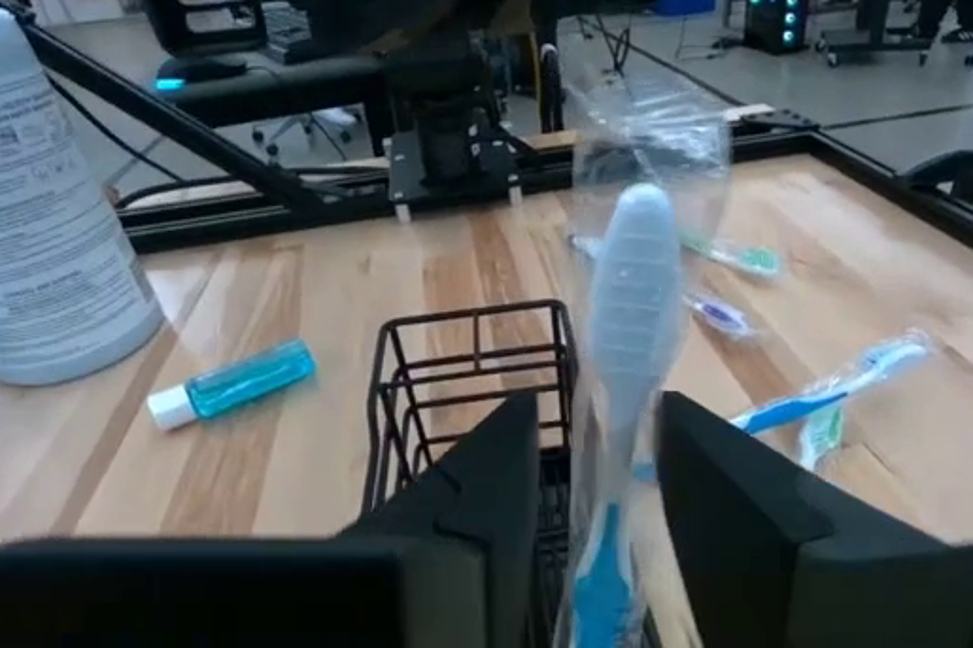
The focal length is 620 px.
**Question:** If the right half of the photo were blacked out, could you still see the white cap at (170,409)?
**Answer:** yes

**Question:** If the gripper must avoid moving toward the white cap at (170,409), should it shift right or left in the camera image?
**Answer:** right

